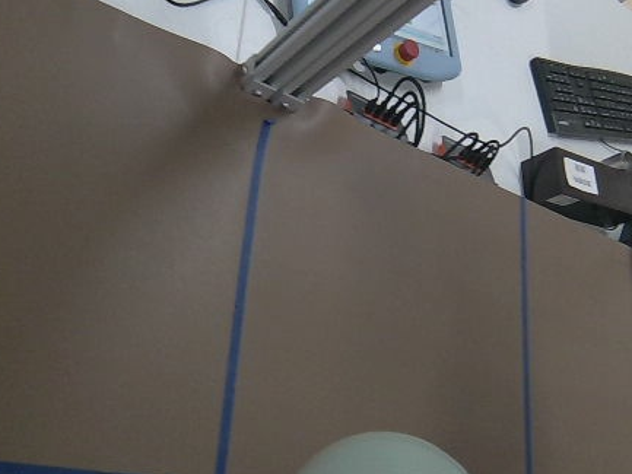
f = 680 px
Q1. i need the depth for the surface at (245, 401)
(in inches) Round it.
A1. 22 in

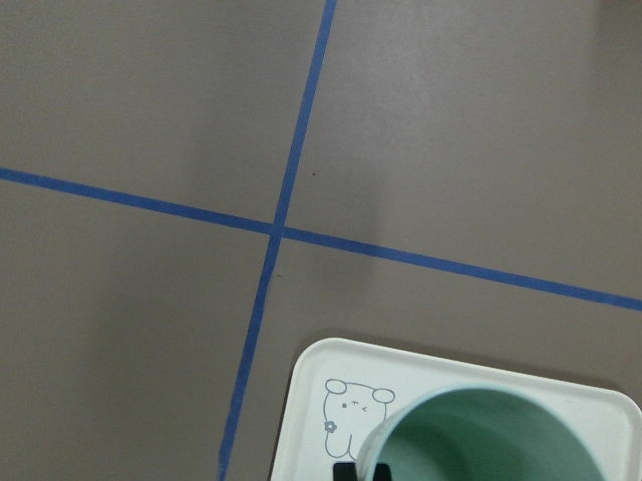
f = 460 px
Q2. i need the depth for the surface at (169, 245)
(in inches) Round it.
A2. 16 in

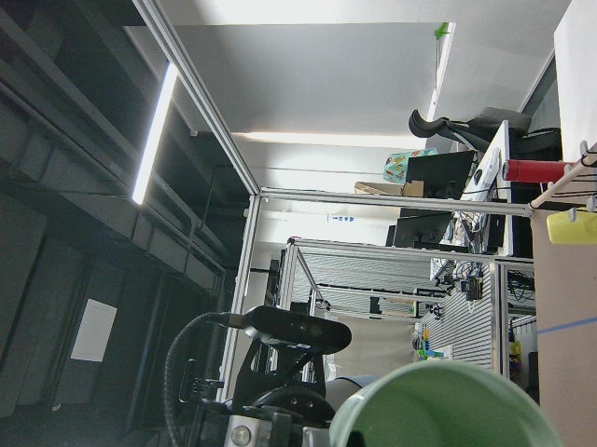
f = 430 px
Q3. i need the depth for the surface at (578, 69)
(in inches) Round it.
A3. 52 in

